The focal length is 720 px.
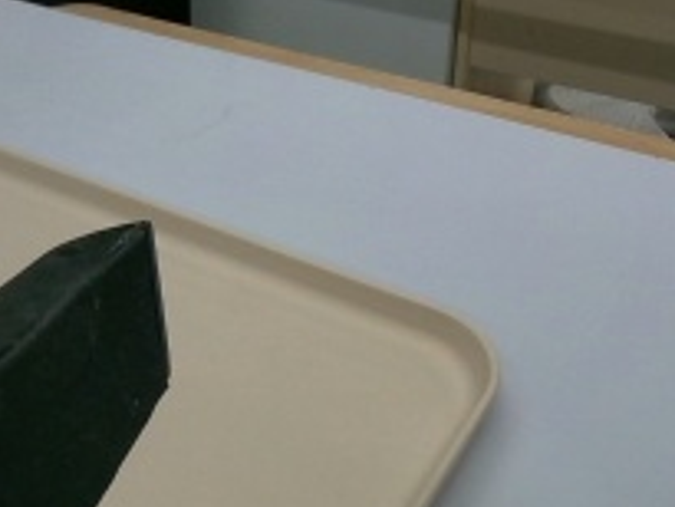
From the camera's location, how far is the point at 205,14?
185.2 cm

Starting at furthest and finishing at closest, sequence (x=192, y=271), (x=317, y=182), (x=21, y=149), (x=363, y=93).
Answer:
(x=363, y=93) → (x=21, y=149) → (x=317, y=182) → (x=192, y=271)

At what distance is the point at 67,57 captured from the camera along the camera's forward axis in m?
0.53

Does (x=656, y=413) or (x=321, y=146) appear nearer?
(x=656, y=413)

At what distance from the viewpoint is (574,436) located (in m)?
0.22

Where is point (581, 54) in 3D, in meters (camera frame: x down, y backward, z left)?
(-0.404, -1.383, -0.495)

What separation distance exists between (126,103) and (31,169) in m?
0.12

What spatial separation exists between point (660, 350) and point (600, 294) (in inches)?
1.46

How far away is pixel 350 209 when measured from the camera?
0.34 meters

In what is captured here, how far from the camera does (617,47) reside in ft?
4.38

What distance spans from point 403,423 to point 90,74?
373mm

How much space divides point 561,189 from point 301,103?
0.18 meters

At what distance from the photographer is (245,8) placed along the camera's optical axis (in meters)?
1.77

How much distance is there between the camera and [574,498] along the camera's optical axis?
0.20 m

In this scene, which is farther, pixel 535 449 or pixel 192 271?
pixel 192 271

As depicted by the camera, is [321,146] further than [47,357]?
Yes

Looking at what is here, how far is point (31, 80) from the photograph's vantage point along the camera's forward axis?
483 millimetres

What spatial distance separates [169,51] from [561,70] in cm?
108.2

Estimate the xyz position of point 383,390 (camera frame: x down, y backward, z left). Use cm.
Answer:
(4.4, -23.4, -1.6)

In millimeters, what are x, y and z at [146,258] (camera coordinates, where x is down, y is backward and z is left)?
(0, -93, 23)

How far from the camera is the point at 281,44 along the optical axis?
176.5cm

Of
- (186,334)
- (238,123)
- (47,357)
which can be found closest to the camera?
(47,357)

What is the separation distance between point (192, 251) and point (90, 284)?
222 mm
